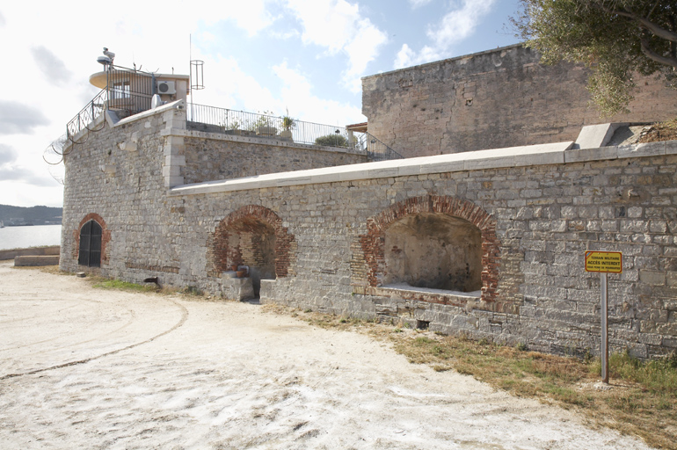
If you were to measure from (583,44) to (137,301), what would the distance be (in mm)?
11374

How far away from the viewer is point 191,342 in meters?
7.40

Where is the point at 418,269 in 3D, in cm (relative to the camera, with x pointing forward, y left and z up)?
(923, -167, -92)

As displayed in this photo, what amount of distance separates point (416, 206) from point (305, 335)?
3.00 metres

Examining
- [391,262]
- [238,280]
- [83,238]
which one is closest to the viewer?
[391,262]

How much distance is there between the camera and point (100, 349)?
22.8 ft

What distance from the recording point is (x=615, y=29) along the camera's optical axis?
7.71 metres

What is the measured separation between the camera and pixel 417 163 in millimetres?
7973

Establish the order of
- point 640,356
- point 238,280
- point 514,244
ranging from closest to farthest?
point 640,356
point 514,244
point 238,280

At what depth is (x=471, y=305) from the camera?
724 centimetres

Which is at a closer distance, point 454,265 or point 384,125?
point 454,265

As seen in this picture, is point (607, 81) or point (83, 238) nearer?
point (607, 81)

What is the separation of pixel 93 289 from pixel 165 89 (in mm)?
8332

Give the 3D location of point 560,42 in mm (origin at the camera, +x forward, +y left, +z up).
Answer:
(8219, -4100, 3369)

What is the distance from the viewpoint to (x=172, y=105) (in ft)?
43.2

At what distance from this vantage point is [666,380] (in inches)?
205

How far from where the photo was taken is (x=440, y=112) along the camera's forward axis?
16859 millimetres

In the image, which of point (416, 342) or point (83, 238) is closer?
point (416, 342)

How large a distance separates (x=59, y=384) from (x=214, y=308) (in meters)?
4.89

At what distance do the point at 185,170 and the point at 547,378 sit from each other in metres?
11.1

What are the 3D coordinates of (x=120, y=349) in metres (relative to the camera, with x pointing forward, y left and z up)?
(6.95, 3.41, -1.94)

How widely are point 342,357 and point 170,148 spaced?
363 inches

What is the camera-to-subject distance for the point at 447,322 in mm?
7531
